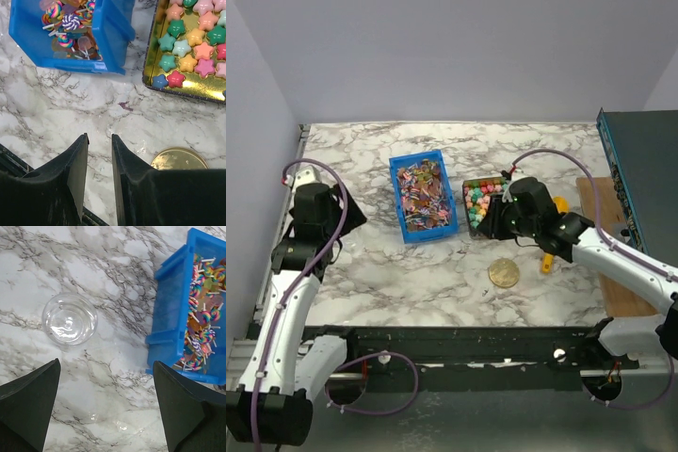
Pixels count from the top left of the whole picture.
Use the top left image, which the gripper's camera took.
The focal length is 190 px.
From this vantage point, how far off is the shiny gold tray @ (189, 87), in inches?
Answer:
10.2 inches.
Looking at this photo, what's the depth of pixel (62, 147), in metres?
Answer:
0.365 metres.
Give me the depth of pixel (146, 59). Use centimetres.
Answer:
23.5 centimetres.
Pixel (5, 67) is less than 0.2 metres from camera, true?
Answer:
No.
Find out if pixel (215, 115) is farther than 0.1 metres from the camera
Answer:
Yes.
